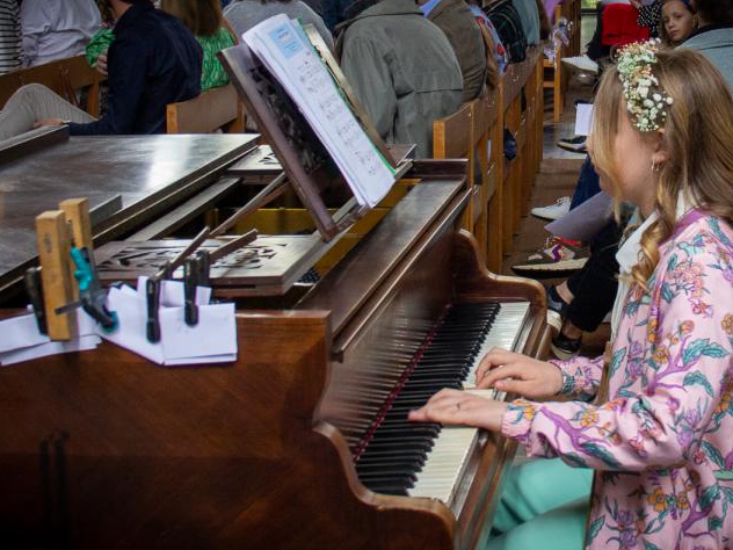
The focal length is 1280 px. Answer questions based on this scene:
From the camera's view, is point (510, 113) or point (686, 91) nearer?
point (686, 91)

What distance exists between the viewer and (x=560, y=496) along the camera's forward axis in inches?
96.5

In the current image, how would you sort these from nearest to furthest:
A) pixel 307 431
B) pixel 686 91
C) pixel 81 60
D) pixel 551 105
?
1. pixel 307 431
2. pixel 686 91
3. pixel 81 60
4. pixel 551 105

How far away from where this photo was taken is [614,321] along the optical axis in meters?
2.24

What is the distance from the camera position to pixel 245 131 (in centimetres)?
589

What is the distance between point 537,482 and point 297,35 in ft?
3.17

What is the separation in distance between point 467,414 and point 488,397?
15 centimetres

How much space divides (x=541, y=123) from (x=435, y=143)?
4.74 meters

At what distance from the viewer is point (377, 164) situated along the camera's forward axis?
89.9 inches

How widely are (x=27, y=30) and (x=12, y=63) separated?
1.75 ft

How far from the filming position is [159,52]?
14.5 ft

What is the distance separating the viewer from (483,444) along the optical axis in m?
2.12

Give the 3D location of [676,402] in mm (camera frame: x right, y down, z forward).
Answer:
(461, 189, 1883)

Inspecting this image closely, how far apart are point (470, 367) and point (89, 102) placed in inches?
155

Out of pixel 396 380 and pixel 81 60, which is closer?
pixel 396 380

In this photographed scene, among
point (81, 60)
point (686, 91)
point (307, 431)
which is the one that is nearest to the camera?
point (307, 431)

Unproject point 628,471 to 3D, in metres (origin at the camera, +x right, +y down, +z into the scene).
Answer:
(0.42, 0.31, 2.03)

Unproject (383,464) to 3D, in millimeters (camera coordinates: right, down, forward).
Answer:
(27, 297, 2007)

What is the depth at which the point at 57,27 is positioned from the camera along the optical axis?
6.43m

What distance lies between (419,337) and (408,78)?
2199 millimetres

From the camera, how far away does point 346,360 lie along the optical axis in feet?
6.33

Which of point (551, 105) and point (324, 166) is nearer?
point (324, 166)

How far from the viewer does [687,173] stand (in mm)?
2092
